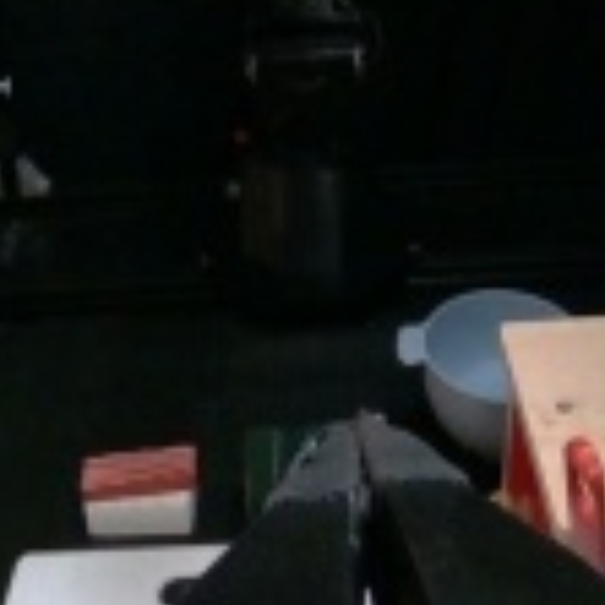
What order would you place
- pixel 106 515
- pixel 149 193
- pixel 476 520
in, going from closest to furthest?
pixel 476 520
pixel 106 515
pixel 149 193

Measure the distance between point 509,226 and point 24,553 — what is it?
22.38 inches

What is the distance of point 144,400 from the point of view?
77.0 centimetres

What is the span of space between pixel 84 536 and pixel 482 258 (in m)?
0.45

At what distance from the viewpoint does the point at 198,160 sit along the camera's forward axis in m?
1.02

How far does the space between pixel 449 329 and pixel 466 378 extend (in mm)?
34

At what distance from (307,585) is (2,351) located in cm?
81.6

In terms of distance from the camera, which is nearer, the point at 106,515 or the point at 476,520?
the point at 476,520

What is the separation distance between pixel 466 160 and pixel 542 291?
0.21 meters

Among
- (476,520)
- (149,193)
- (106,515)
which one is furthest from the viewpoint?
(149,193)

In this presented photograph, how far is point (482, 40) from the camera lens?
3.227 ft

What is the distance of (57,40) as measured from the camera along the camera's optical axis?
97.0cm

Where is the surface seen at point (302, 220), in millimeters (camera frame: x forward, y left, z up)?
(790, 0, 55)

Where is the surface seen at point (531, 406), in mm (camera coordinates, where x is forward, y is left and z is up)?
(510, -137, -47)

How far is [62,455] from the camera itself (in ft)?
2.33

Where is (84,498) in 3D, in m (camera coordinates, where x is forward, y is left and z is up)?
(0.611, 0.156, -0.106)

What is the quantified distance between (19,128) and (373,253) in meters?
0.44

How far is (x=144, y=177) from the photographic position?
3.367ft

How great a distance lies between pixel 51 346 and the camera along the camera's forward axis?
2.798ft

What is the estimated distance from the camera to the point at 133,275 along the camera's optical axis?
0.90m

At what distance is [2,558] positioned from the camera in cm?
61.2
